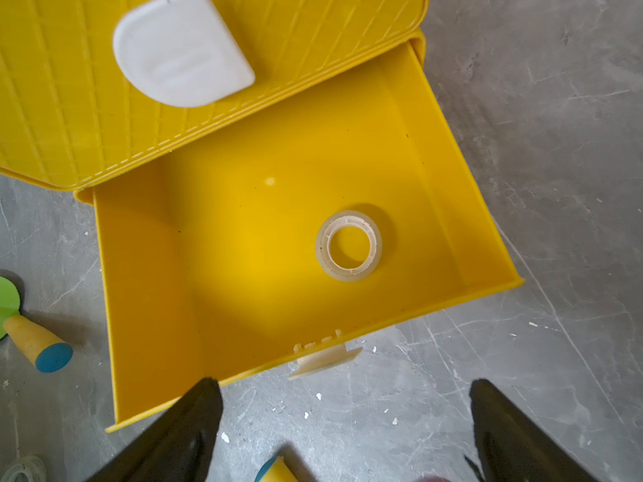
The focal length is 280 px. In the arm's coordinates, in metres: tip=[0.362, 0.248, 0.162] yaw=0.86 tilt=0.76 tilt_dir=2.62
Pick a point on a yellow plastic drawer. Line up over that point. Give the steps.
Yellow plastic drawer: pixel (220, 289)
Going straight down, the gripper lands at: (371, 349)
Offset right in the image ≈ -0.095 m
Offset up in the image ≈ 0.040 m
Image right, in the arm's axes = (cos(yaw), sin(yaw)) = (cos(0.86), sin(0.86)) = (0.652, 0.758)
Image up, in the arm's axes = (-sin(yaw), cos(yaw)) = (-0.758, 0.652)
Move = offset right × image right + offset up × image up = -0.095 × (0.652, 0.758) + 0.040 × (-0.758, 0.652) = (-0.092, -0.046) m
New position = tip + move = (0.362, 0.248) + (-0.092, -0.046) = (0.270, 0.202) m
Length of the move = √((-0.092)² + (-0.046)²) = 0.103 m
Already lined up (within 0.02 m)? 0.103 ≥ 0.02, so no
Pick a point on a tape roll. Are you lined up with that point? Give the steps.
Tape roll: pixel (348, 218)
Going straight down, the gripper lands at: (371, 349)
Offset right in the image ≈ -0.006 m
Offset up in the image ≈ 0.079 m
Image right, in the arm's axes = (cos(yaw), sin(yaw)) = (cos(0.86), sin(0.86)) = (0.652, 0.758)
Image up, in the arm's axes = (-sin(yaw), cos(yaw)) = (-0.758, 0.652)
Move = offset right × image right + offset up × image up = -0.006 × (0.652, 0.758) + 0.079 × (-0.758, 0.652) = (-0.064, 0.047) m
New position = tip + move = (0.362, 0.248) + (-0.064, 0.047) = (0.298, 0.295) m
Length of the move = √((-0.064)² + 0.047²) = 0.079 m
Lined up (within 0.02 m)? 0.079 ≥ 0.02, so no
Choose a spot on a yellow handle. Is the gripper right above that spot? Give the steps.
Yellow handle: pixel (48, 352)
Going straight down, the gripper lands at: (371, 349)
Offset right in the image ≈ -0.287 m
Offset up in the image ≈ -0.007 m
Image right, in the arm's axes = (cos(yaw), sin(yaw)) = (cos(0.86), sin(0.86)) = (0.652, 0.758)
Image up, in the arm's axes = (-sin(yaw), cos(yaw)) = (-0.758, 0.652)
Move = offset right × image right + offset up × image up = -0.287 × (0.652, 0.758) + (-0.007) × (-0.758, 0.652) = (-0.182, -0.222) m
New position = tip + move = (0.362, 0.248) + (-0.182, -0.222) = (0.180, 0.026) m
Length of the move = √((-0.182)² + (-0.222)²) = 0.287 m
Lined up (within 0.02 m)? 0.287 ≥ 0.02, so no
